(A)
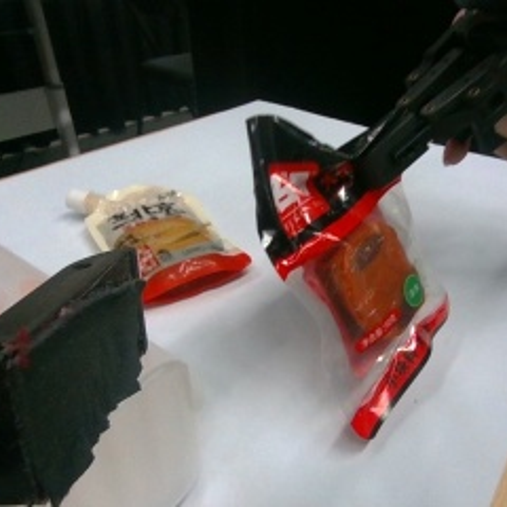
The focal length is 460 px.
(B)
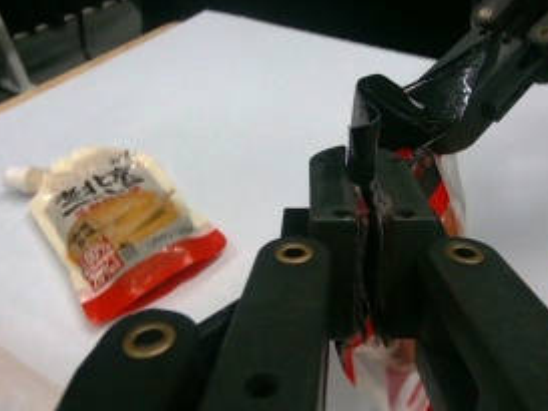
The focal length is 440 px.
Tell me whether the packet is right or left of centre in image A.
right
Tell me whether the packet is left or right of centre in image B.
left
